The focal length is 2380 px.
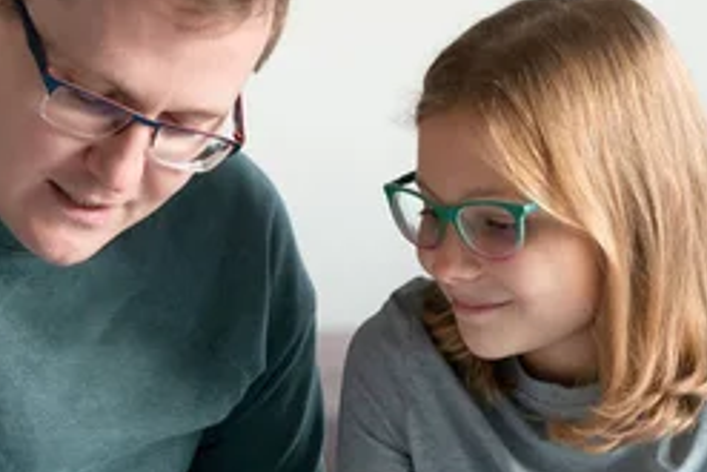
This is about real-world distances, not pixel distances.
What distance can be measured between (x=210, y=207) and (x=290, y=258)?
71 millimetres

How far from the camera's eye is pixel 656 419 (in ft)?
5.58

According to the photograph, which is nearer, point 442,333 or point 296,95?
point 442,333

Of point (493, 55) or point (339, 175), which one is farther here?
point (339, 175)

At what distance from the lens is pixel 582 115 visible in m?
1.70

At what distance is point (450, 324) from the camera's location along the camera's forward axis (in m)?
1.81

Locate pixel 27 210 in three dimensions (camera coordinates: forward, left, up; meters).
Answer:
(1.56, 0.21, 0.02)

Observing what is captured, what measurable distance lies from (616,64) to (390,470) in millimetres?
349

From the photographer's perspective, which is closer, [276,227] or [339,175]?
[276,227]

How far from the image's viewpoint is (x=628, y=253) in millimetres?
1734

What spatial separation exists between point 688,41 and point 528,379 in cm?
323

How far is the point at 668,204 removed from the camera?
1.75 m

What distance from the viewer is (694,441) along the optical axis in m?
1.72

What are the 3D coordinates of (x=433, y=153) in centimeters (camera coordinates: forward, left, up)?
(172, -6, 6)

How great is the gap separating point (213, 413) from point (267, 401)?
0.19 feet

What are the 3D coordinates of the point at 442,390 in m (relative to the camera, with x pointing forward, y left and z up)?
(1.79, -0.07, -0.12)

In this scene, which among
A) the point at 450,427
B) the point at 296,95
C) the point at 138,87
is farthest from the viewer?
the point at 296,95

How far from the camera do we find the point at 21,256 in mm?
1640

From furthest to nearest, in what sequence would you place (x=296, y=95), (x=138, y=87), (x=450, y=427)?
(x=296, y=95) → (x=450, y=427) → (x=138, y=87)

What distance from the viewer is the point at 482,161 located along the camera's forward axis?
1.69 meters

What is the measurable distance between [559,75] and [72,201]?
378 millimetres

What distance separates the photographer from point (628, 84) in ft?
5.69

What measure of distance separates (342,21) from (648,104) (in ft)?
10.4
